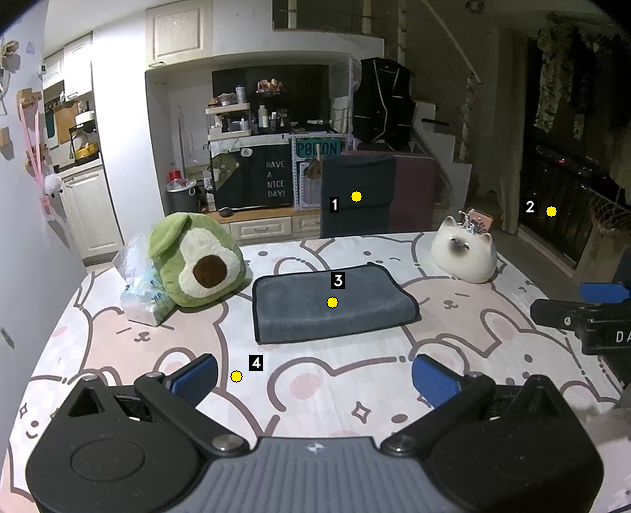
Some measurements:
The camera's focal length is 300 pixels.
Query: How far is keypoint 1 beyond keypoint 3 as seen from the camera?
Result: Around 0.807 metres deeper.
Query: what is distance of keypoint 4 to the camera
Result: Around 0.434 metres.
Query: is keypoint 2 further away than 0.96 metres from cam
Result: yes
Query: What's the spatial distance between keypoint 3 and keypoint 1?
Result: ~0.951 metres
